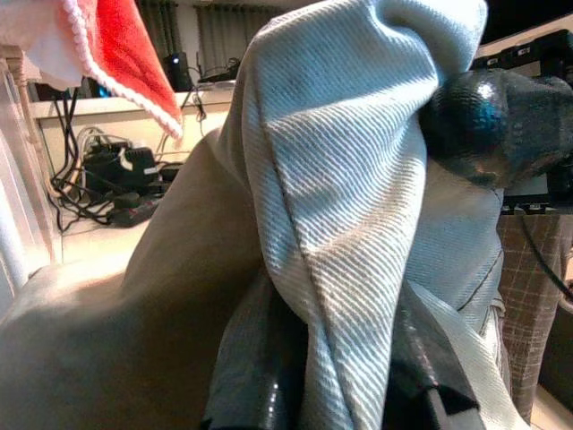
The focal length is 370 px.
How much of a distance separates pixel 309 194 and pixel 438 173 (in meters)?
0.041

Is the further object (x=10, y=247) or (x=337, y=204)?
(x=10, y=247)

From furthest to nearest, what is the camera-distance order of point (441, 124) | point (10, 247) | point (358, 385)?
point (10, 247)
point (441, 124)
point (358, 385)

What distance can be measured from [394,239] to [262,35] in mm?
45

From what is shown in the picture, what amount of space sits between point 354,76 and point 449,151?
2.9cm

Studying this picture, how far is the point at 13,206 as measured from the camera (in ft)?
0.822

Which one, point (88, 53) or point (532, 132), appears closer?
point (532, 132)

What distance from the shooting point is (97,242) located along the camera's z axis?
53.5 centimetres

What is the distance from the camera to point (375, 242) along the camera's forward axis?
0.062 m

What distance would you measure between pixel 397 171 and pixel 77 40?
13.35 inches

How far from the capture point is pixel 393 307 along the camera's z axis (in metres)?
0.060

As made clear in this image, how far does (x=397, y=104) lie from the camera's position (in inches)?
2.70

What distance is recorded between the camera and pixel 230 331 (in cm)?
6.7

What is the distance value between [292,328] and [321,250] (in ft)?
0.049

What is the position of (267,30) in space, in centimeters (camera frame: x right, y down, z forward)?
(-0.4, -3.6, 6.8)

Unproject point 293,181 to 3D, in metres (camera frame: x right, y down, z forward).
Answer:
(0.001, -0.006, 0.065)

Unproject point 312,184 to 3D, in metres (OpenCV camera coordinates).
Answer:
(0.004, -0.006, 0.065)

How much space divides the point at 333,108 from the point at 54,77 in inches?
14.26

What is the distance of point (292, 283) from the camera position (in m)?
0.061

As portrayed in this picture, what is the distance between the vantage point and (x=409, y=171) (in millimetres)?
70

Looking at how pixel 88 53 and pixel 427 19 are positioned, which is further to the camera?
pixel 88 53

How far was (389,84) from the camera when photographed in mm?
70

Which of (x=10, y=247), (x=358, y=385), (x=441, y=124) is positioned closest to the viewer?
(x=358, y=385)
